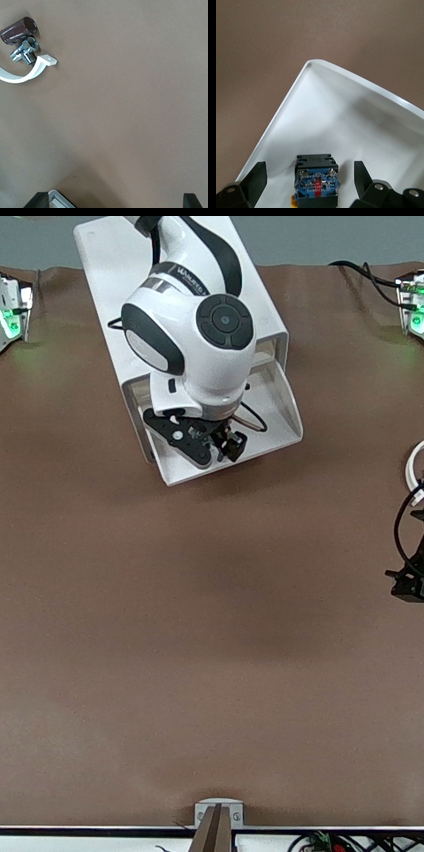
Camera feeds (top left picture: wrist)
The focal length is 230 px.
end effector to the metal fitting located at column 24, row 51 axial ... 26.0 centimeters.
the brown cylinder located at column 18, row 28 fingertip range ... 35.6 centimeters.
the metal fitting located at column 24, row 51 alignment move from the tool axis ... Left 18.1 centimeters / up 16.3 centimeters.
